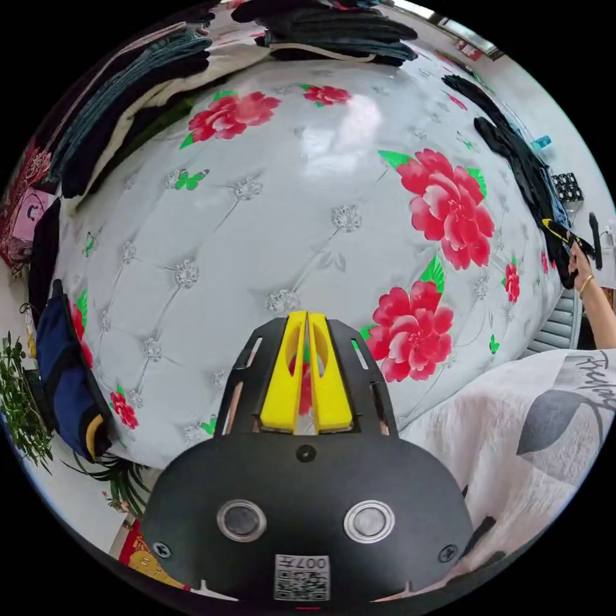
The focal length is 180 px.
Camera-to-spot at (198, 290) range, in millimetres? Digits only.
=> 195
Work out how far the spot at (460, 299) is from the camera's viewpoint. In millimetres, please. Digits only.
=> 219
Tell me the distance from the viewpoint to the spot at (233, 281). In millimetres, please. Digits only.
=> 197
